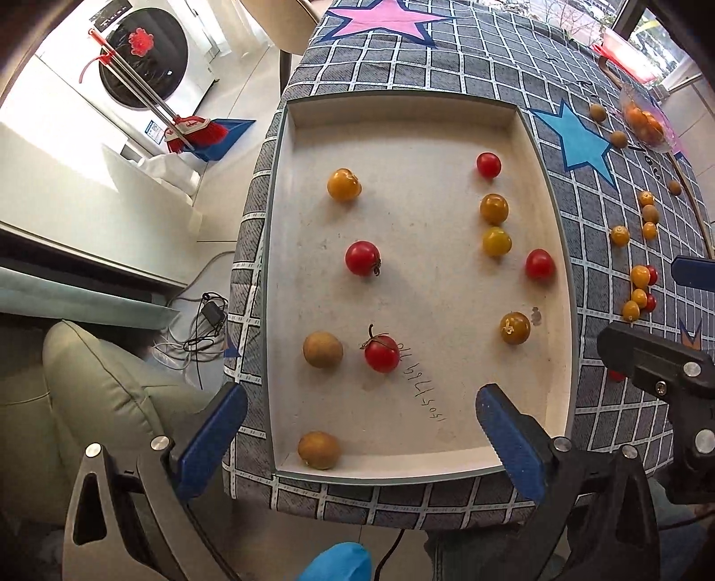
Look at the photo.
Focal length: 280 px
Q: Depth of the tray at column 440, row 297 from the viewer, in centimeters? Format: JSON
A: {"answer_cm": 18.9}
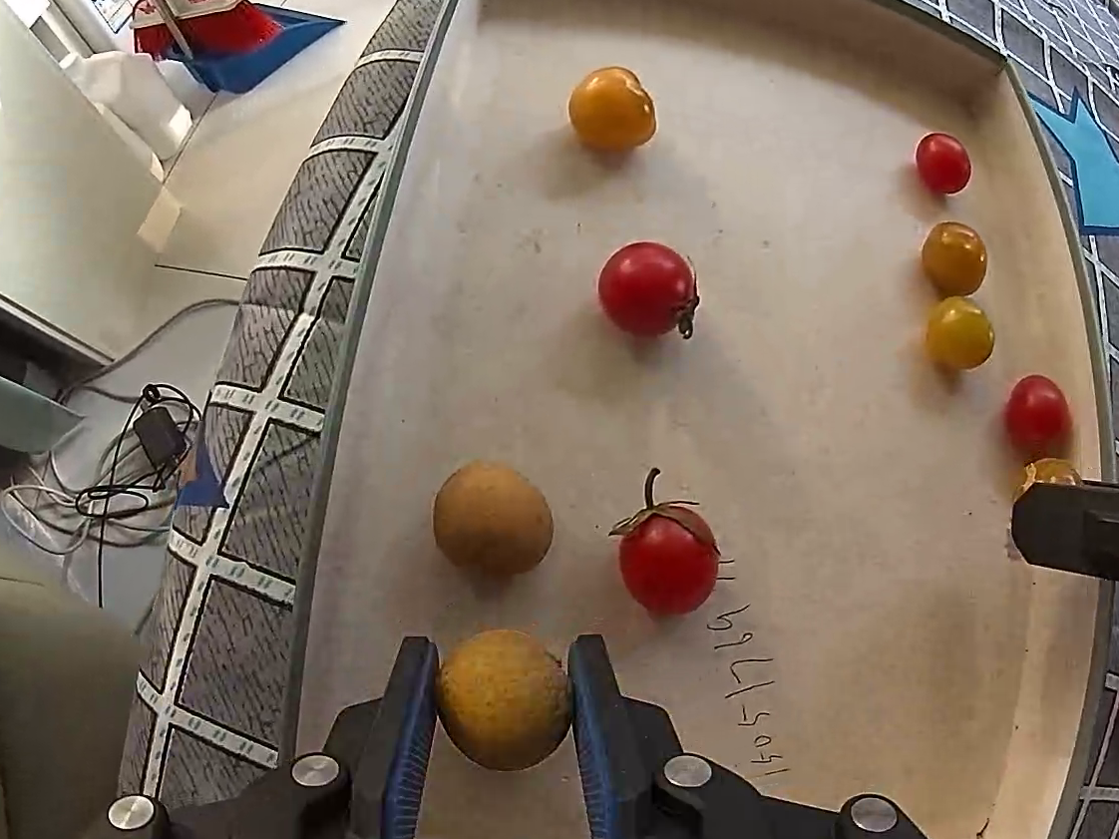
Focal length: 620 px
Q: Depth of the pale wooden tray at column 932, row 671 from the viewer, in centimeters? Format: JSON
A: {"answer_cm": 13.8}
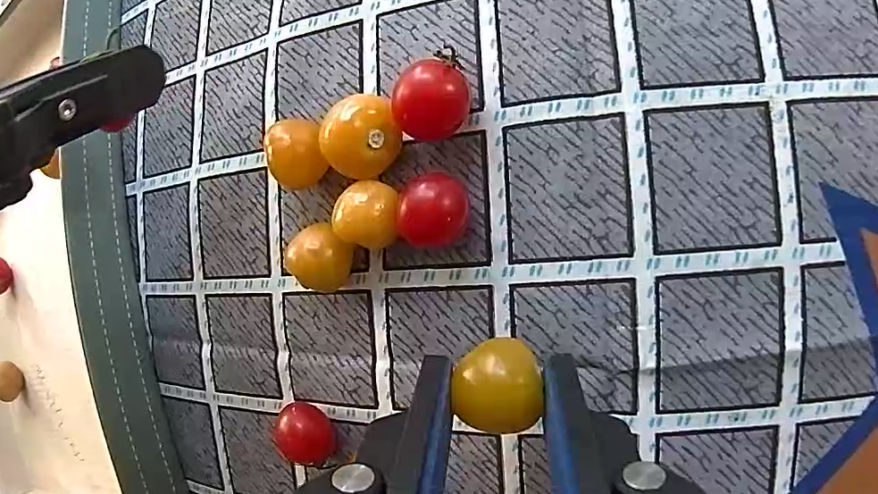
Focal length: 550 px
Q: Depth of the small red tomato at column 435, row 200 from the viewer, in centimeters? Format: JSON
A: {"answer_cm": 14.1}
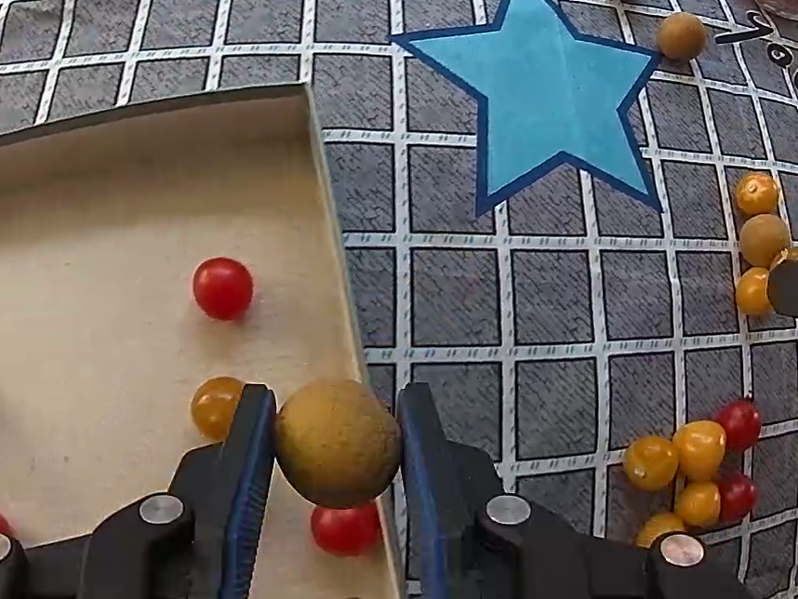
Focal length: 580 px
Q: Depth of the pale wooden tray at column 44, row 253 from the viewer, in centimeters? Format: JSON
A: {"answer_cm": 20.9}
